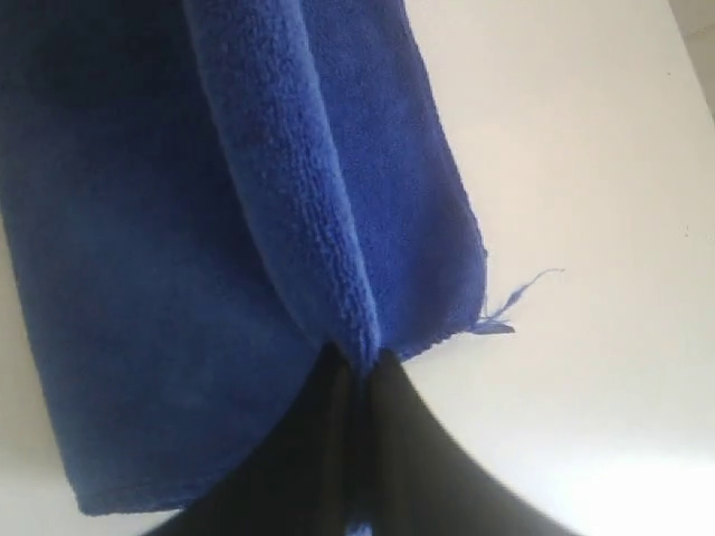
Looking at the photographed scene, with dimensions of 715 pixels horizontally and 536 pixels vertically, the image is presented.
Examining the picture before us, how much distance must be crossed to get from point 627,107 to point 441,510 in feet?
1.248

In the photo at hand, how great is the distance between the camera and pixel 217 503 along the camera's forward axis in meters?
0.064

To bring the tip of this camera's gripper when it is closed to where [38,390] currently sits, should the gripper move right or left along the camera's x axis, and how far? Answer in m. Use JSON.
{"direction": "left", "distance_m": 0.099}

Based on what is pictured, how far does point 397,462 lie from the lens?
0.247 ft

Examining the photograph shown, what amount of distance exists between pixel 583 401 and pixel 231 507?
0.279 metres

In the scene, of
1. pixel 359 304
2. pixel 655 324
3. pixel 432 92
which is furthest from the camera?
pixel 655 324

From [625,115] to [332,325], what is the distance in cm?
33.5

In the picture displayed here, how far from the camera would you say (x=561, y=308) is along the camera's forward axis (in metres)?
0.306

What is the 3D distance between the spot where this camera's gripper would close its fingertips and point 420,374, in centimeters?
13.8

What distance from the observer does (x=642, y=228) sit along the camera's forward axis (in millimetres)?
359

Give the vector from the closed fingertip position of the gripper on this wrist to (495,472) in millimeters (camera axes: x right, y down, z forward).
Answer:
(66, 76, 141)

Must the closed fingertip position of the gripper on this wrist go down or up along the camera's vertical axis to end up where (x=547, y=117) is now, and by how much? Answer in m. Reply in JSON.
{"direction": "up", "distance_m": 0.108}

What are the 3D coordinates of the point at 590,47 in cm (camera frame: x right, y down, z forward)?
(15.6, -13.1, 37.1)

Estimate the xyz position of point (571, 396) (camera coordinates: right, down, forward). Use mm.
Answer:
(115, 82, 296)

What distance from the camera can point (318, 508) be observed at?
0.208ft

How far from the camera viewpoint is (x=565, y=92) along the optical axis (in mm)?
348

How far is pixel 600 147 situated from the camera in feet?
1.162

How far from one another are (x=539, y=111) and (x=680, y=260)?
0.147 meters

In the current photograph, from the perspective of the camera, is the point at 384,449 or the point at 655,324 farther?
the point at 655,324

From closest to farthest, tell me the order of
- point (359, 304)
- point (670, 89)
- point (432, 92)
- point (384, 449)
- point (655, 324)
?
point (384, 449) → point (359, 304) → point (432, 92) → point (655, 324) → point (670, 89)

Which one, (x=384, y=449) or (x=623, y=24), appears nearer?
(x=384, y=449)

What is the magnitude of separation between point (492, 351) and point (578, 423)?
0.068m

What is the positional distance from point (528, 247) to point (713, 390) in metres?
0.175

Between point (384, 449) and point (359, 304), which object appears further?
point (359, 304)

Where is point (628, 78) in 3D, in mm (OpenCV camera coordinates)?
(189, -115, 386)

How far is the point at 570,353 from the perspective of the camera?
0.303 metres

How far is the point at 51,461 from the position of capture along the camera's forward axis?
0.171 metres
